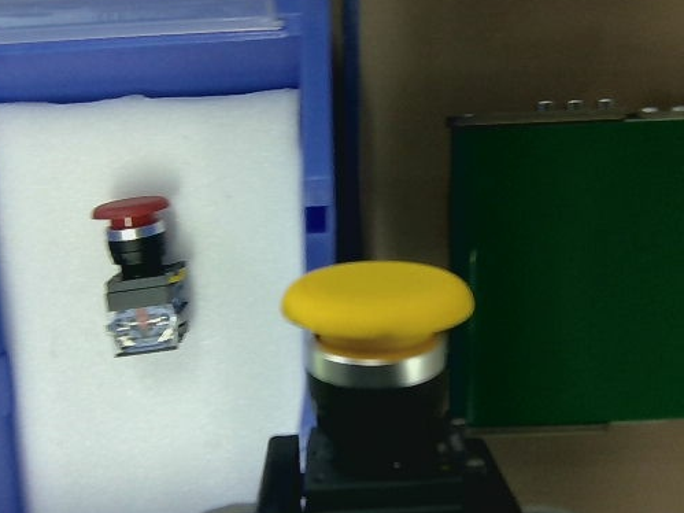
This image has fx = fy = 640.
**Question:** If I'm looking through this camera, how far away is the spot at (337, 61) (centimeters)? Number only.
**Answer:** 36

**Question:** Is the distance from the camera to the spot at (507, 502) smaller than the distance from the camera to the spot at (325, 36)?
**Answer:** yes

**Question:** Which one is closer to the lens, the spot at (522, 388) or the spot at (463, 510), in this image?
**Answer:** spot at (463, 510)

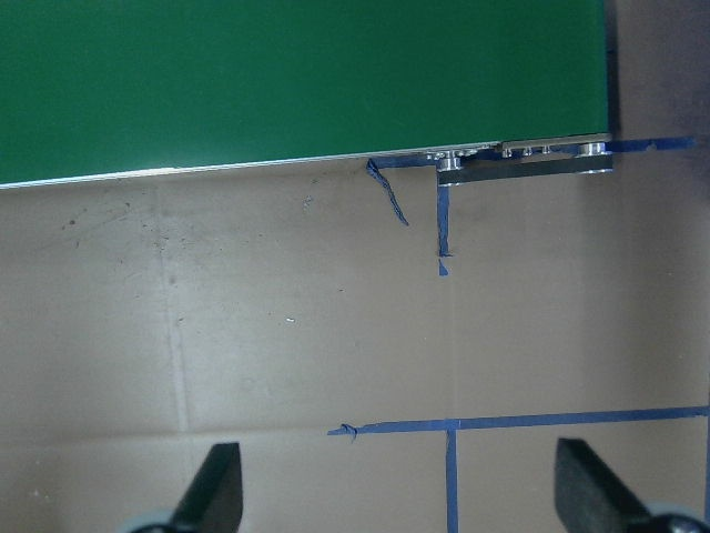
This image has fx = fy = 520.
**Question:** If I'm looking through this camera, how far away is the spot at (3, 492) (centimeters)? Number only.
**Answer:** 49

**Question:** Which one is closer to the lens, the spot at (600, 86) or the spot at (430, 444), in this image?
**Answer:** spot at (600, 86)

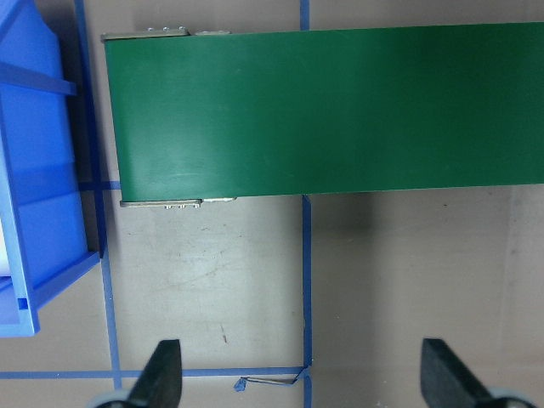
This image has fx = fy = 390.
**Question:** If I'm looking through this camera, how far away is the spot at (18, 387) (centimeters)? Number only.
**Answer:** 50

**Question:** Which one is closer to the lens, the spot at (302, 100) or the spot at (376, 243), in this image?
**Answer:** spot at (302, 100)

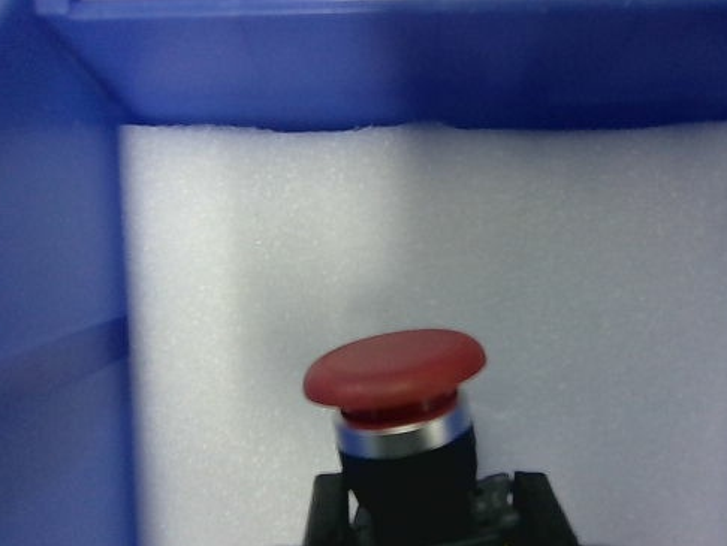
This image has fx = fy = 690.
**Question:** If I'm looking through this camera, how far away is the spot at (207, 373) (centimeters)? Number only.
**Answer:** 20

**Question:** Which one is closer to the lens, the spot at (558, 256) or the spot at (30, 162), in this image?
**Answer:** spot at (30, 162)

